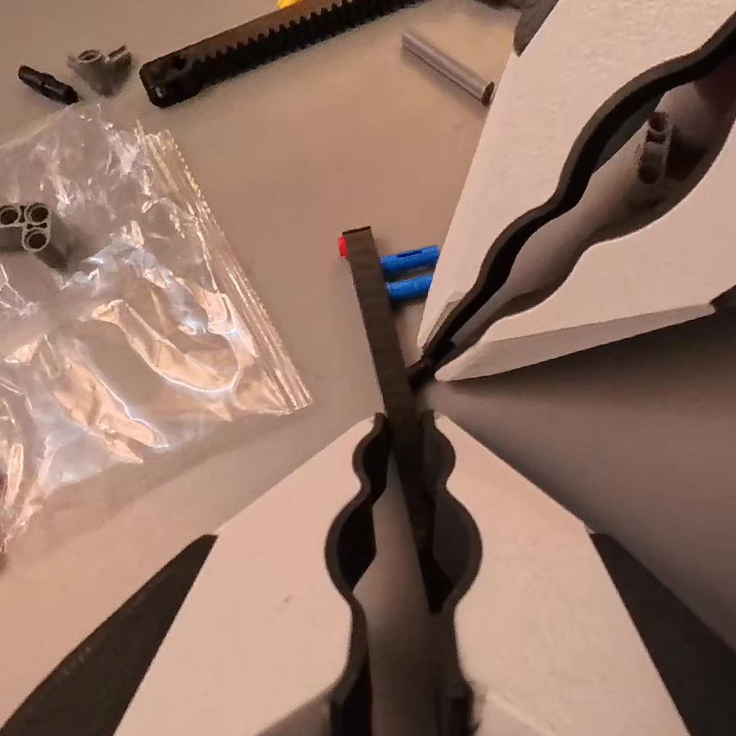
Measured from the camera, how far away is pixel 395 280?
169 millimetres

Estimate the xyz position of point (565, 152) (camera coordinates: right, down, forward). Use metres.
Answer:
(0.038, -0.039, 0.118)

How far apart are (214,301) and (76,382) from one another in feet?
0.14

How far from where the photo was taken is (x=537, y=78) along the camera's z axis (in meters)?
0.12

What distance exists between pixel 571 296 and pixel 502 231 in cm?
2.0

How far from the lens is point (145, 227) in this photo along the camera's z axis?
0.18 metres

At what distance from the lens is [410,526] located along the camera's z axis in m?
0.14

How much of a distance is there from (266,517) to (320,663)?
0.107 feet

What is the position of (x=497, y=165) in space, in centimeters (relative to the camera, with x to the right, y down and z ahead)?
(2.7, -3.9, 12.7)

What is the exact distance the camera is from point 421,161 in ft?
0.59

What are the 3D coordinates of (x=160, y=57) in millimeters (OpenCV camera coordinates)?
(-57, -83, 190)

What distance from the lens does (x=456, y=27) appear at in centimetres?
19.6

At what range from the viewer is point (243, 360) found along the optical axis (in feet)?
0.54

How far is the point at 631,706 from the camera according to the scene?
0.06 metres

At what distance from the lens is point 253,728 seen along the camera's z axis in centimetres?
6.0
